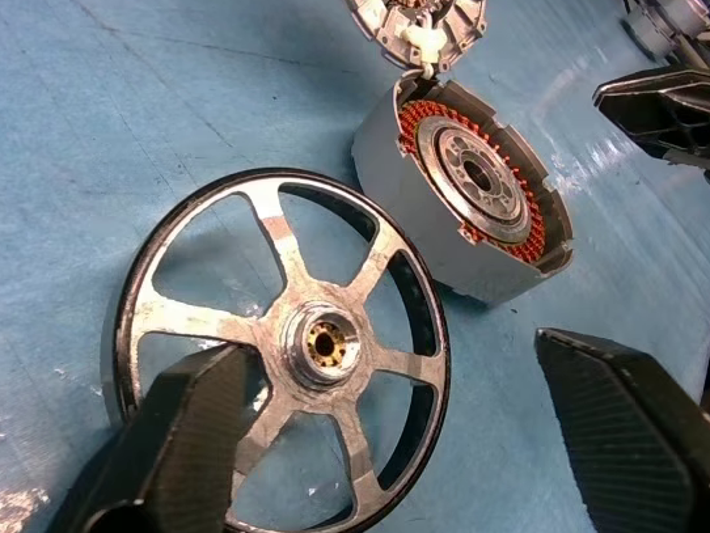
[request] Depth-wise, the spoked rotor seen at (284, 410) or point (574, 1): which comes first?
[reply] spoked rotor seen at (284, 410)
[request] Which sits further from the lens, point (198, 252) or point (638, 389)?
[reply] point (198, 252)
[request] Say the depth of point (362, 444). Use millimeters. Number only.
[reply] 126
[request] Tell me how far into the scene point (334, 156) sits, measured from the camera. Use millimeters. Number only.
[reply] 203
